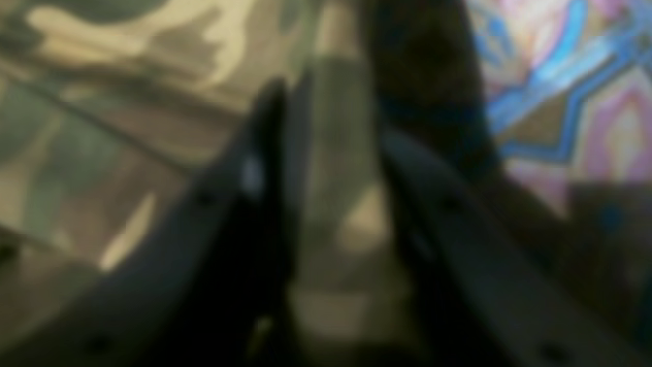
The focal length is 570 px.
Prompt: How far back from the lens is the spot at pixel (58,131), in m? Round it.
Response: 0.16 m

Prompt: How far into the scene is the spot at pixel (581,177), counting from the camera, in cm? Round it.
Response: 18 cm

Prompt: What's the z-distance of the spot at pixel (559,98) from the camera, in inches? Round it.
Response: 7 in

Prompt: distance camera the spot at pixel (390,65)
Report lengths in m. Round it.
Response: 0.18 m

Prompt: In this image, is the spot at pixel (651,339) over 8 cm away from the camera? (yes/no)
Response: yes

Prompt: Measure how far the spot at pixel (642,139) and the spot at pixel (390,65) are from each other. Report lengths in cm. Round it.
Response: 8 cm

